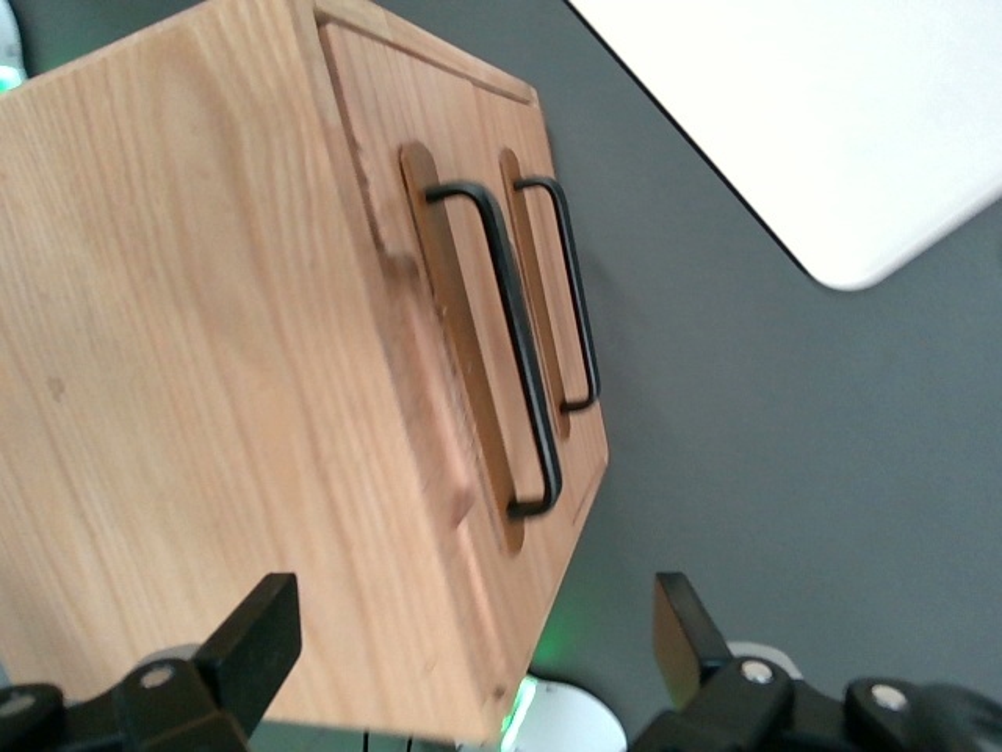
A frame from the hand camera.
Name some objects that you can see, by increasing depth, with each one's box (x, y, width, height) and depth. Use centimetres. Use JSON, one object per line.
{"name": "wooden cabinet", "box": [0, 0, 607, 741], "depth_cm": 24.6}
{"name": "silver laptop", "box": [570, 0, 432, 290], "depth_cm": 44.2}

